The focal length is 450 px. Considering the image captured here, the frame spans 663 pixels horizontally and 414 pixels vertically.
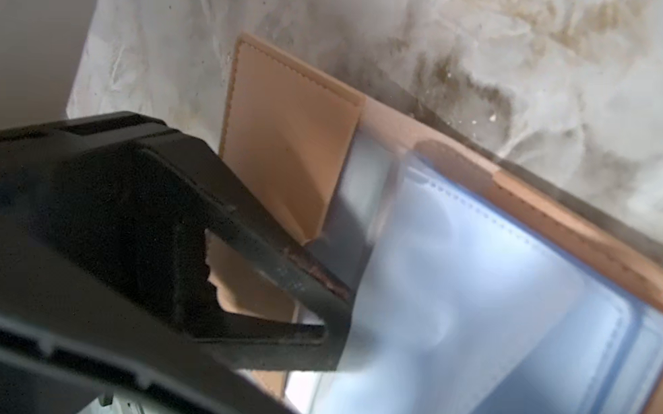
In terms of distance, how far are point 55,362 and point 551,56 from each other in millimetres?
103

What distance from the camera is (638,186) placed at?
0.073 metres

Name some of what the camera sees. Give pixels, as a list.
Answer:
- clear sleeve (463, 298)

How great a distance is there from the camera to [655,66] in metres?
0.070

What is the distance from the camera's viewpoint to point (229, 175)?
140mm

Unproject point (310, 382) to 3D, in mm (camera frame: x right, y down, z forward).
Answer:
(-5, 51, 148)

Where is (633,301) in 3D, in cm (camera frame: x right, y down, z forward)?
(5.2, 1.6, 7.0)

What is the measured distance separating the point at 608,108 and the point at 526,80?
0.063ft

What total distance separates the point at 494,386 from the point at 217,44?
18.7 centimetres

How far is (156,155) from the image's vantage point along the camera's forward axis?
0.132 m

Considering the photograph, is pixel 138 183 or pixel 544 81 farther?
pixel 138 183

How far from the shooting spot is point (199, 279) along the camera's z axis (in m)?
0.146

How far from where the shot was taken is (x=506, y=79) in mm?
95

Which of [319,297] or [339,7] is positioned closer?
[319,297]

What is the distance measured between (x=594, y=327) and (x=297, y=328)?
83 millimetres

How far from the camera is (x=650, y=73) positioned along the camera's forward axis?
0.231 feet

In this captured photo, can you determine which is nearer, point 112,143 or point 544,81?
point 544,81

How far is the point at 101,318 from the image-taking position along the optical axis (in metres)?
0.088
